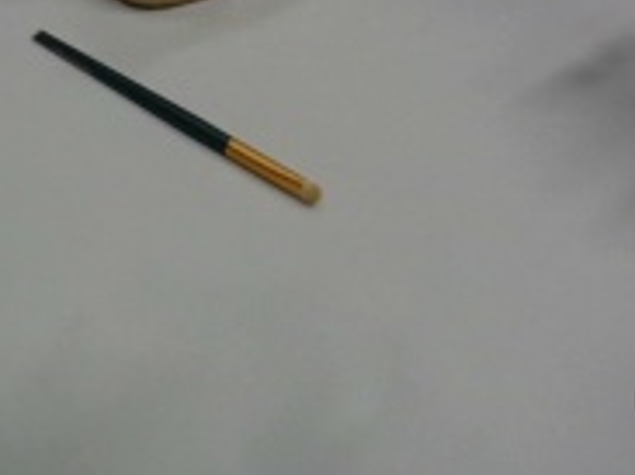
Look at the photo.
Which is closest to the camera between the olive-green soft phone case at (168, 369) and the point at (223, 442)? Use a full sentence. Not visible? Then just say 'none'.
none
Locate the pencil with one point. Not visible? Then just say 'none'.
(175, 119)
